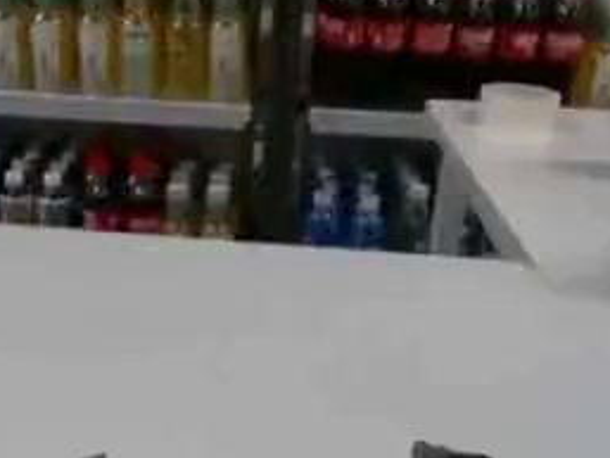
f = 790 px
hey which is further back, the surface at 183,454 or the surface at 530,20
Answer:
The surface at 530,20 sits farther back.
Which of the surface at 442,48 or the surface at 376,145 is the shorter distance from the camera?
Answer:
The surface at 442,48, it seems.
Which is further off, the surface at 81,145 or the surface at 24,269?
Answer:
The surface at 81,145 is further away.
The surface at 36,141 — depth, in feet?
Answer:
About 5.0 feet from the camera.
The surface at 376,145 from the surface at 24,269, distance, in feet?
Answer:
About 3.5 feet.
Give an estimate of the distance between the surface at 183,454 and the surface at 36,141. (in feet)
Answer:
Estimated: 4.2 feet.
